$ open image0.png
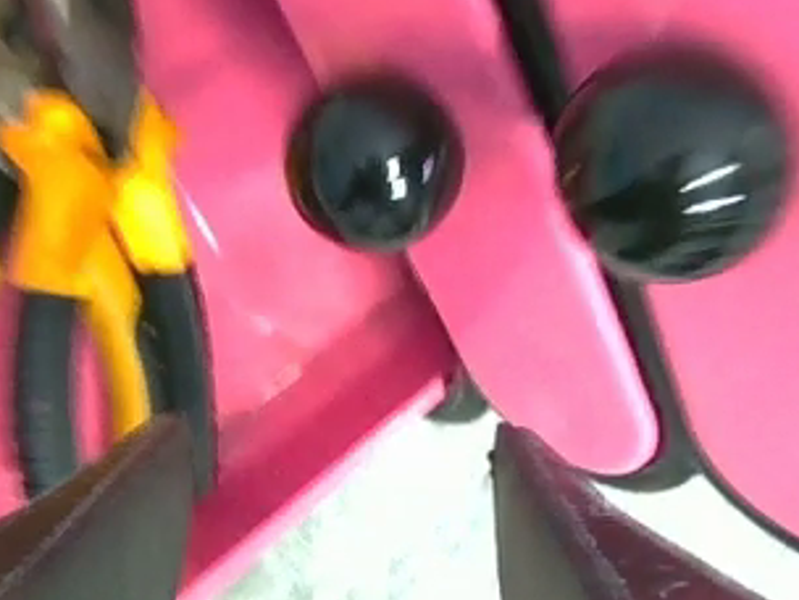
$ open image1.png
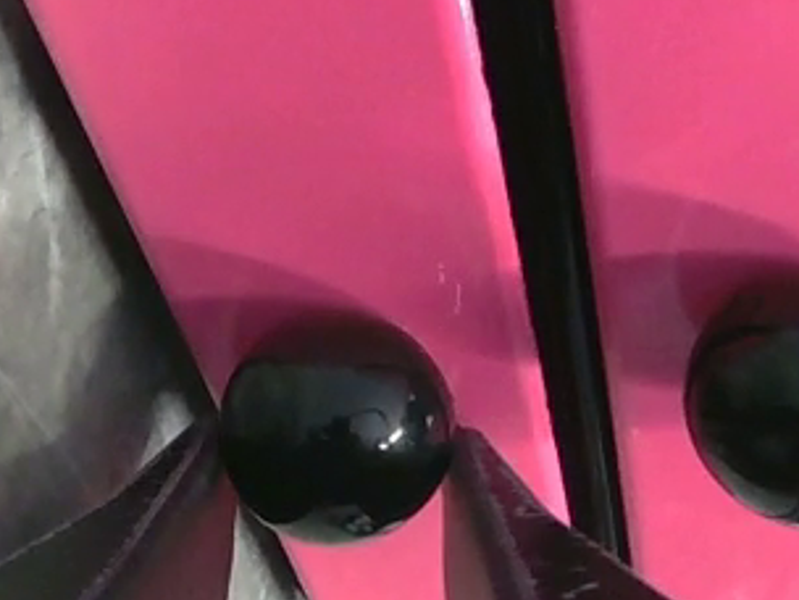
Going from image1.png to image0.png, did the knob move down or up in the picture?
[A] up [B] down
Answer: A
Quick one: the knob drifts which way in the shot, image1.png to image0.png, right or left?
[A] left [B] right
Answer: B
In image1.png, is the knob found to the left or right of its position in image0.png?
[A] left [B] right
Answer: A
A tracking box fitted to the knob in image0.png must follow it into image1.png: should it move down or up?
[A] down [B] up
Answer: A
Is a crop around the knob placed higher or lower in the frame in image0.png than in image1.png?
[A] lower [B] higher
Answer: B
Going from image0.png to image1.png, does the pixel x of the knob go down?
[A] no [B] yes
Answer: B
